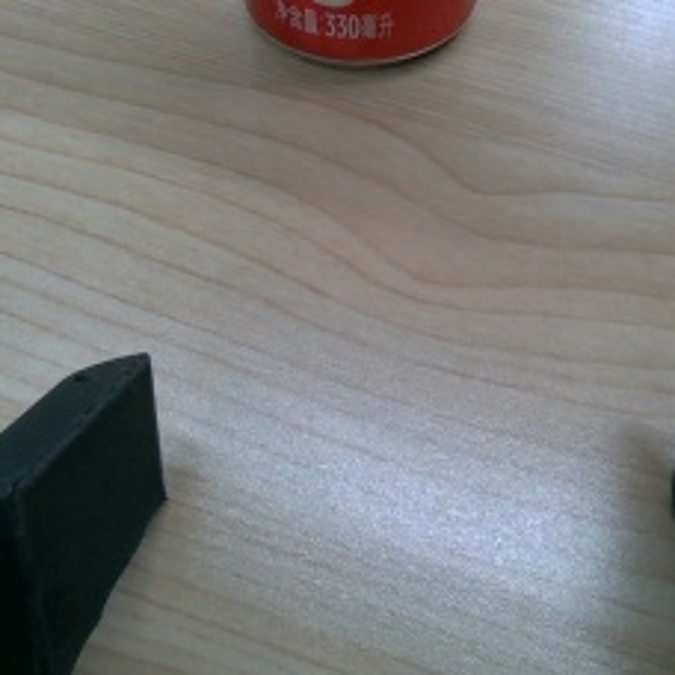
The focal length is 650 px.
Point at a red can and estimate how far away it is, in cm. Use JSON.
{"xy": [341, 31], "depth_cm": 13.8}
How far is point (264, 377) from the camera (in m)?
0.111
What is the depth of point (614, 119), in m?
0.141
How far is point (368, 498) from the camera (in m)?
0.101
